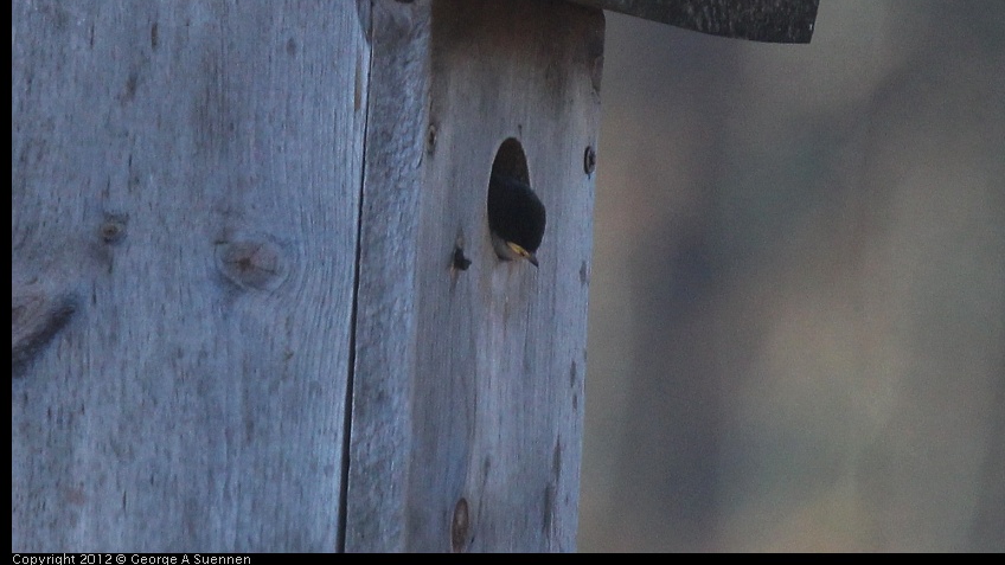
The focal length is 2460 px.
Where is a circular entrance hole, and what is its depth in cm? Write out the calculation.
Pixel: (513, 205)
Opposite edges: (507, 139), (519, 259)
Apparent size = √((519 - 507)² + (259 - 139)²) = 121 px
Actual size ≈ 4.2 cm
Depth = focal length × actual size / apparent size = 2460 × 4.2 / 121 = 85.4 cm
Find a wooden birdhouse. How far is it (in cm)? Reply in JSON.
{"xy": [309, 191], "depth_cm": 77.8}
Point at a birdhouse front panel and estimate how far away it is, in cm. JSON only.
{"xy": [467, 261], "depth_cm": 81.6}
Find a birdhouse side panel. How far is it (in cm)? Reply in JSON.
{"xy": [175, 225], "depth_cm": 78.5}
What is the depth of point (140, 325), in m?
0.784
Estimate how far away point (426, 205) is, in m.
0.784
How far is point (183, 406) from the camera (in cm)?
78.0
